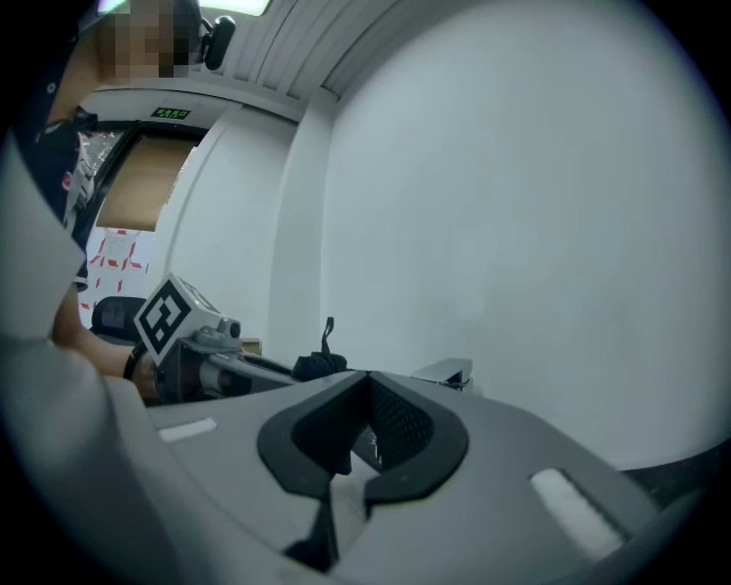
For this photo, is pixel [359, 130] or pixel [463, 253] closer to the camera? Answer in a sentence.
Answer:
Pixel [463, 253] is closer to the camera.
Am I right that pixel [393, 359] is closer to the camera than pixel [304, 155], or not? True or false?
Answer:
True.
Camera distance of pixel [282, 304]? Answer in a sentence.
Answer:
It's about 56.6 cm away.
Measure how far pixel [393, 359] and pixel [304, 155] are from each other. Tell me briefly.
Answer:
About 98.8 cm, straight-line.
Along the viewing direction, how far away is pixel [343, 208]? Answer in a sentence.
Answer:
Its depth is about 60.4 cm.
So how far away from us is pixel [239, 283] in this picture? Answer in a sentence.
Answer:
It's 71.0 cm away.
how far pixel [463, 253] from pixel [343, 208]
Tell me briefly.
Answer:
~48.1 cm
